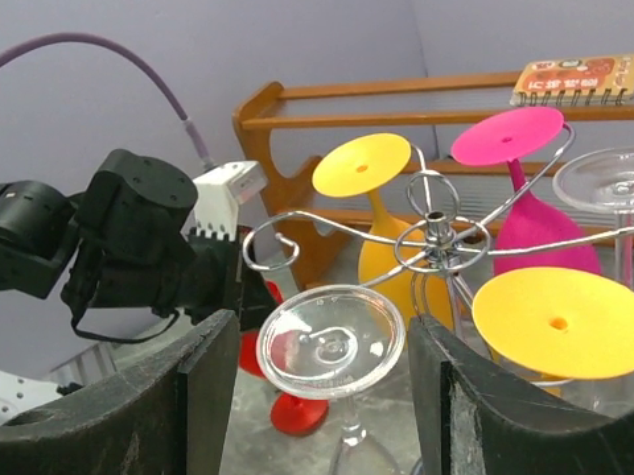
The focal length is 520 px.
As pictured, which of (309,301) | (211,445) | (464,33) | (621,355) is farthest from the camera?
(464,33)

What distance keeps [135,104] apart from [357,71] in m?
0.376

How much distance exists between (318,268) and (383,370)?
593 mm

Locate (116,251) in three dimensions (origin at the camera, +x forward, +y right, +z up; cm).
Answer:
(38.6, -14.6, -1.0)

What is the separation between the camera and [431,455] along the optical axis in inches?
4.40

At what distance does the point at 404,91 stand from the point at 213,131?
33.9cm

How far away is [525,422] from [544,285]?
0.605 feet

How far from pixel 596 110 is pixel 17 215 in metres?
0.463

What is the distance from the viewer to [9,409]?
1.664ft

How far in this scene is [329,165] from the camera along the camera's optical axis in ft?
1.291

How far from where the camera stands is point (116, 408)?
0.263 feet

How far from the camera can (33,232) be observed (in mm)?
369

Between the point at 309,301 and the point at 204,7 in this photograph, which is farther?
the point at 204,7

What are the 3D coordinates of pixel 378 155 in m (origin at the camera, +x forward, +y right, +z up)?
(0.381, 0.045, 0.060)

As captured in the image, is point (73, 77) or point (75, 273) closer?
point (75, 273)

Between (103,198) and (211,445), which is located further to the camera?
(103,198)

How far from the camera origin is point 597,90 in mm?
450

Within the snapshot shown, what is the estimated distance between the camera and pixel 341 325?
253mm

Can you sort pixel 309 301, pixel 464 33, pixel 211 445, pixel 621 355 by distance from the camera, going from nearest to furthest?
pixel 211 445, pixel 621 355, pixel 309 301, pixel 464 33

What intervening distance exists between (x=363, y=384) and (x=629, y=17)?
0.625 m

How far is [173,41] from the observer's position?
29.19 inches

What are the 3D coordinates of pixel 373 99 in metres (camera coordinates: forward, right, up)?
(0.619, 0.067, 0.163)

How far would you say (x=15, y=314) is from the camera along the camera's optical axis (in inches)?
30.23
